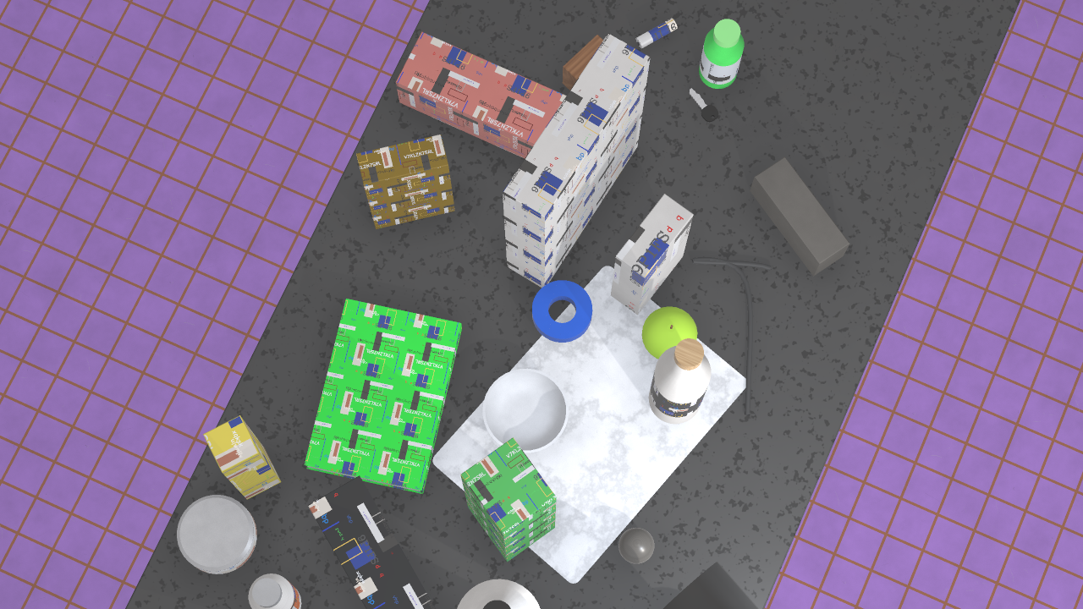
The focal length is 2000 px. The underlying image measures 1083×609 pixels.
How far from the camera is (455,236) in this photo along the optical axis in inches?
91.75

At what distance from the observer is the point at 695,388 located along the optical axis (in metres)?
2.128

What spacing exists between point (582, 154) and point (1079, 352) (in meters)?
1.328

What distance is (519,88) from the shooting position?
7.550ft

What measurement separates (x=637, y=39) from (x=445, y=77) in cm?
24.2

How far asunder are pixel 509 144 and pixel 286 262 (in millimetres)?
891

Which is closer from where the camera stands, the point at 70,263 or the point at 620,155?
the point at 620,155

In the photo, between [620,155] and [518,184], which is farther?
[620,155]

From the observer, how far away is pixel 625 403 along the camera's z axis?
228.1 centimetres

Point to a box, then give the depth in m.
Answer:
[475,96], 2.299 m

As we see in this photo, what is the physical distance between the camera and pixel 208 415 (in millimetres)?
3072

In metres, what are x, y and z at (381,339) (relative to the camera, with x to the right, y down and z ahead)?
(-0.182, 0.040, 2.274)

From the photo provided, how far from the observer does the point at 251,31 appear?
3229 mm

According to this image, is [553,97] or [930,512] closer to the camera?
[553,97]

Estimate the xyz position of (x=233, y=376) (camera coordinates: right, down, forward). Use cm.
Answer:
(-47.5, 11.2, 308.7)

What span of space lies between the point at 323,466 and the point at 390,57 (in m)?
1.137

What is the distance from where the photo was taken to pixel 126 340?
3.101m

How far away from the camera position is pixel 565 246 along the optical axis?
7.470 ft
